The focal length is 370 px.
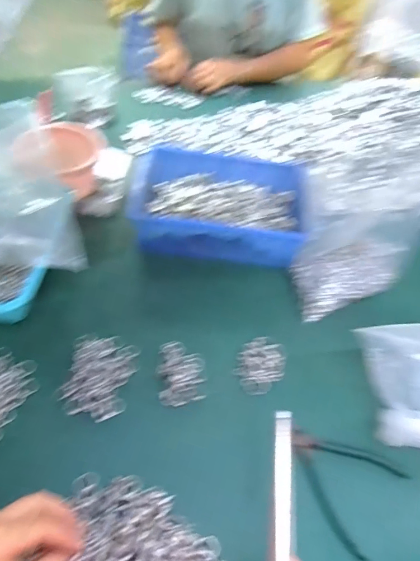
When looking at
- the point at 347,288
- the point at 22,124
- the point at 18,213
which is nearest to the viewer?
the point at 18,213

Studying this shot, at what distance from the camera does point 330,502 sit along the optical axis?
1.341ft

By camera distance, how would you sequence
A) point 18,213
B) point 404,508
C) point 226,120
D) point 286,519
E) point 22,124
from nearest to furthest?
point 286,519, point 404,508, point 18,213, point 22,124, point 226,120

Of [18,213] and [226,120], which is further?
[226,120]

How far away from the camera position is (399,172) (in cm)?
81.1

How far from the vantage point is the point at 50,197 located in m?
0.509

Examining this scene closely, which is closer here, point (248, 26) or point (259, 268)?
point (259, 268)

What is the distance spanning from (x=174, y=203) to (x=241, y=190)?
124 mm

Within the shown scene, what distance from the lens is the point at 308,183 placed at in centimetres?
73.8

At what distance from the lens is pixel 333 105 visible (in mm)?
888

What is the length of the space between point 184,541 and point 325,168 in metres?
0.688

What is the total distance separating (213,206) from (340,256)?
0.737 feet

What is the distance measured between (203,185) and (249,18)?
0.589 m

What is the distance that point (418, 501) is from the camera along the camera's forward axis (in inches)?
16.61

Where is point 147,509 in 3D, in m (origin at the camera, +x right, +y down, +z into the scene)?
(-0.065, 0.239, 0.368)

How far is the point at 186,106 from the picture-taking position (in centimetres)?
94.7

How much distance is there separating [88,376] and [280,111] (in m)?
0.765

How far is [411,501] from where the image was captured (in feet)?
1.383

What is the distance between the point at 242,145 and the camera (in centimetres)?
83.2

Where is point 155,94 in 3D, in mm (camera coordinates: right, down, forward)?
(-142, -472, 951)

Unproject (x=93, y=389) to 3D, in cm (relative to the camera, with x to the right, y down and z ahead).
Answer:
(-14.7, 13.7, 44.7)

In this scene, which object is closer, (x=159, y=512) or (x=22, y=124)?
(x=159, y=512)

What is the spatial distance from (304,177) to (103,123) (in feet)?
1.492
